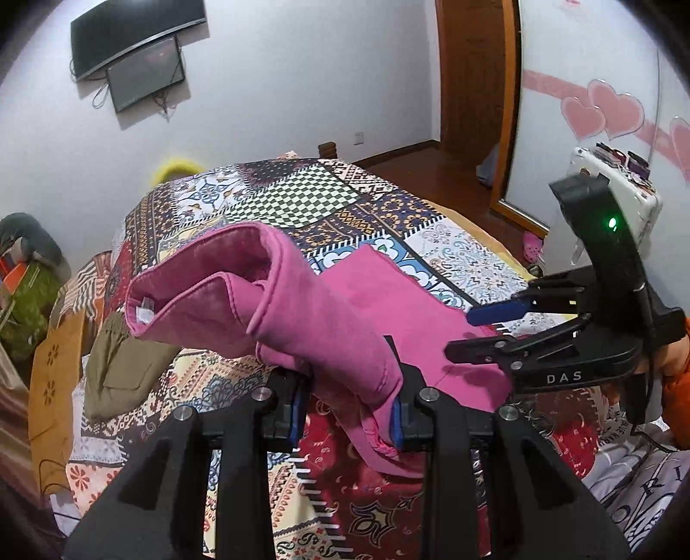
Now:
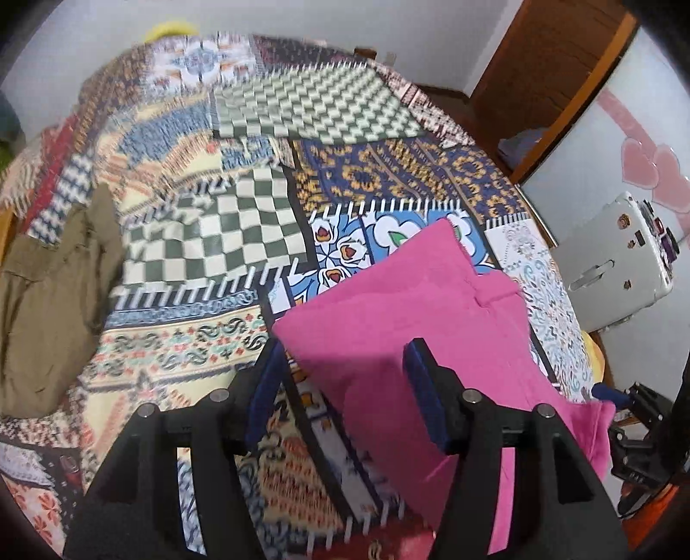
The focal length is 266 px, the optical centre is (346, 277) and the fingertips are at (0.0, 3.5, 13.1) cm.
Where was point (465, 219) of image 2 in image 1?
[389, 239]
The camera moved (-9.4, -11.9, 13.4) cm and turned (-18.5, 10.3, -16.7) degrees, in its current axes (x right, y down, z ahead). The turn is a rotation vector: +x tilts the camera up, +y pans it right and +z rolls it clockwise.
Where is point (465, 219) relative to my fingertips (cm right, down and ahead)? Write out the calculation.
In image 1: (389, 239)
Lens distortion: too large to triangulate
Depth ≈ 25.3 cm
Right of the camera ≈ 12.4 cm
Down from the camera ≈ -6.0 cm
From the fingertips = (right, down, depth) - fingertips = (12.4, -6.0, 25.3) - (0.0, 3.5, 13.1) = (12.4, -9.5, 12.2) cm
Between the fingers? no
